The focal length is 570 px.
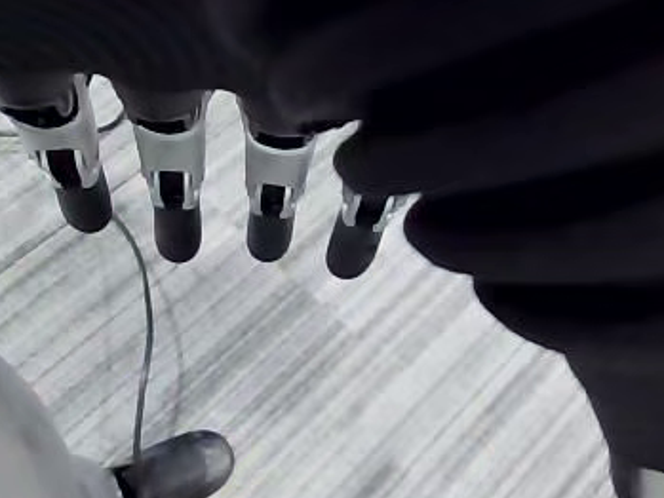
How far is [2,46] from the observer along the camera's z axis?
0.072 meters

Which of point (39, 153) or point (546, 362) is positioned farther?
point (546, 362)

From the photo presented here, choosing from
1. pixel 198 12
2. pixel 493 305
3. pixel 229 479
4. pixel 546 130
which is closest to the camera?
pixel 198 12

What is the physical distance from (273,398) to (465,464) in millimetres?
209

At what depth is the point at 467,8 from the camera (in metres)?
0.077

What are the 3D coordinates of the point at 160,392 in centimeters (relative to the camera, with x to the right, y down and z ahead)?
(-17.4, 14.5, 56.0)

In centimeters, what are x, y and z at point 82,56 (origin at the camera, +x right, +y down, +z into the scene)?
(-3.0, -2.3, 7.0)

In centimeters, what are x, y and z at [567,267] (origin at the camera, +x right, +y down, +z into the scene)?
(3.8, 0.3, 9.5)

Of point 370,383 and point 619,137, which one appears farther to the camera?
point 370,383

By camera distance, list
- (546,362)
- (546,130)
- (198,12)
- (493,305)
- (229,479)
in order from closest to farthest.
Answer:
(198,12) → (546,130) → (493,305) → (229,479) → (546,362)

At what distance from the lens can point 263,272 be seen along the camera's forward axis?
0.640 meters

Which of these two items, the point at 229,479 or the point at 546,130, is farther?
the point at 229,479

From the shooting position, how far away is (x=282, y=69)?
6.4cm

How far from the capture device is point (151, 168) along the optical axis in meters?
0.165

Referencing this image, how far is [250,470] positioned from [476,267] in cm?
49.8

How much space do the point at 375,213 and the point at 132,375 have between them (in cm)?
44.7

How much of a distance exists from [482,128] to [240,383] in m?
0.530

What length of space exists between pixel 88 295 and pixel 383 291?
0.321 metres

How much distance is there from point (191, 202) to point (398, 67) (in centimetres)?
12.1

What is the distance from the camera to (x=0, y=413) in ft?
0.684

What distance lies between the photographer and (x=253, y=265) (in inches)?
25.28

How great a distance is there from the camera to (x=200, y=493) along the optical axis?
20.33 inches

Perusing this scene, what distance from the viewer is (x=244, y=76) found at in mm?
68
